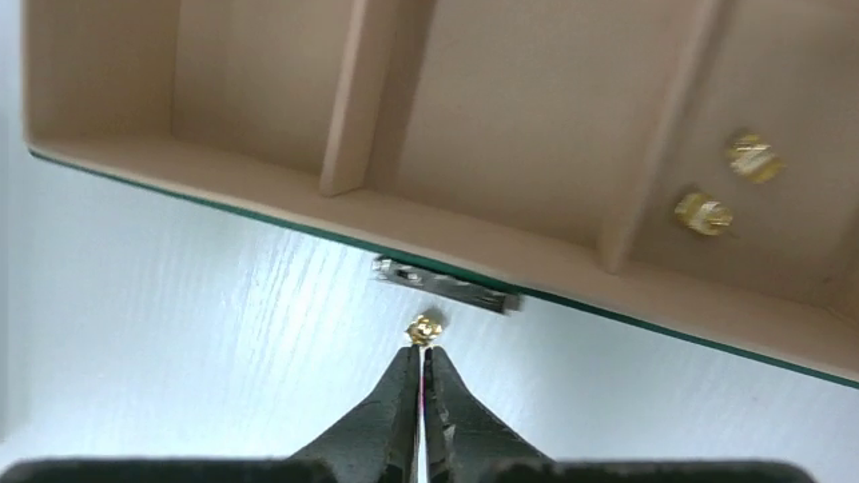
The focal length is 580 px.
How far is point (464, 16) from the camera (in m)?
0.169
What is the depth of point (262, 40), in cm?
18.2
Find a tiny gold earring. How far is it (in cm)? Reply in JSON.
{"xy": [702, 211], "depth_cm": 16.8}
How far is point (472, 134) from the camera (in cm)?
17.8
